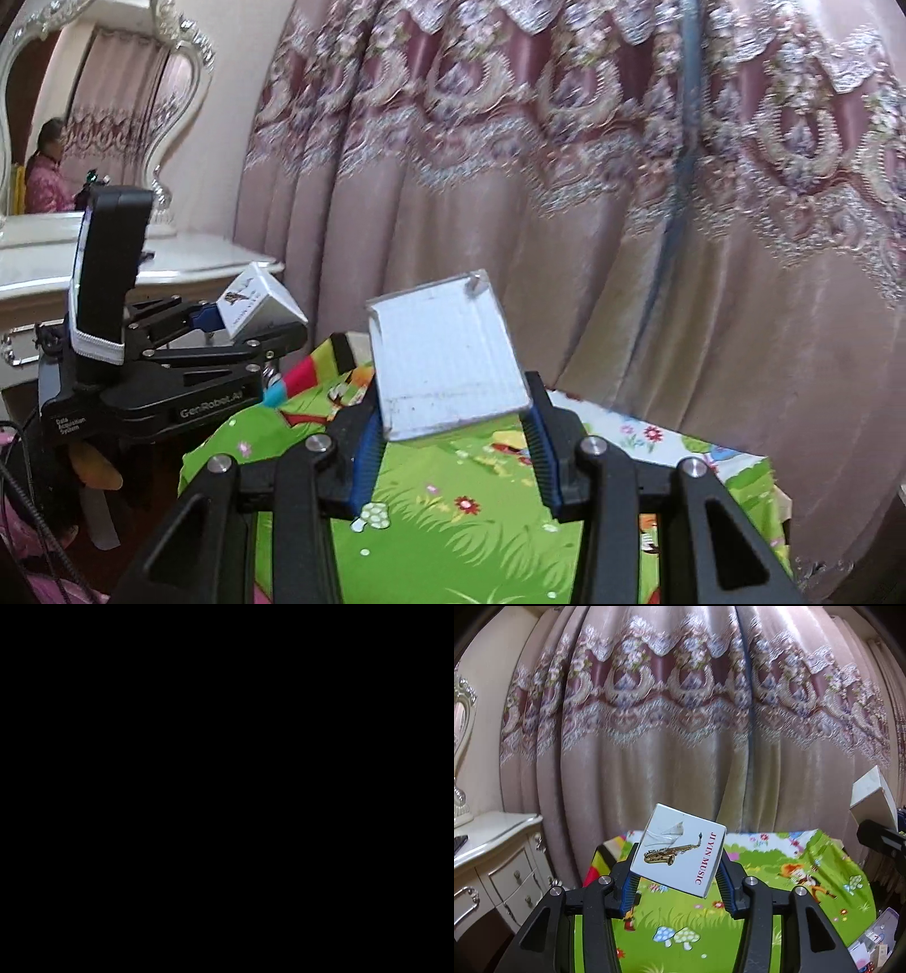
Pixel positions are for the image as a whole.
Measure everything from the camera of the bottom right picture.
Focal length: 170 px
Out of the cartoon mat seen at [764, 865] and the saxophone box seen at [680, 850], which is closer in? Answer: saxophone box
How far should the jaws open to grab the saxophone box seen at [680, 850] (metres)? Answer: 0.041
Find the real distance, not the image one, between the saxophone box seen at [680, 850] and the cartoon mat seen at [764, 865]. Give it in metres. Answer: 0.635
